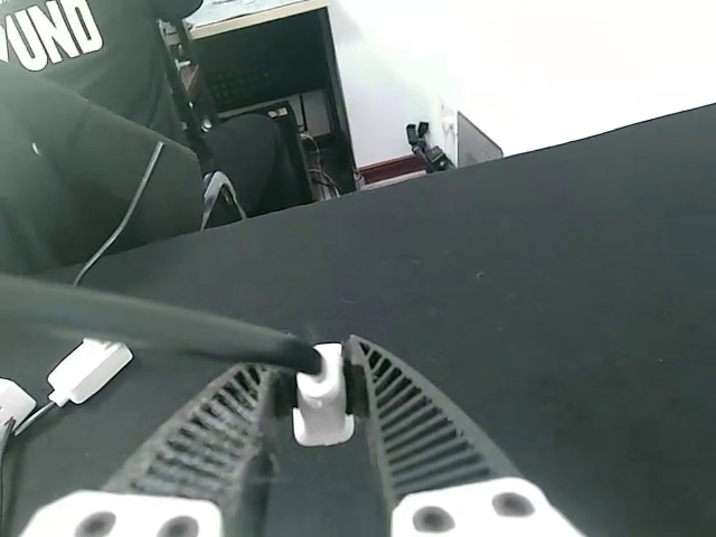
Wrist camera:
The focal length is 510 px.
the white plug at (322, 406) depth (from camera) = 11.7 centimeters
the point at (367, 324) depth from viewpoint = 34.0 centimeters
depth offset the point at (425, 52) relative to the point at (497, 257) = 111.3 centimeters
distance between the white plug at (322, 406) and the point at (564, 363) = 21.4 centimeters
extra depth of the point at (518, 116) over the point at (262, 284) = 61.9 centimeters
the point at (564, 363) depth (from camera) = 28.8 centimeters
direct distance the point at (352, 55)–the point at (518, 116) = 71.0 centimeters
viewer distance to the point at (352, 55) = 154.5 centimeters
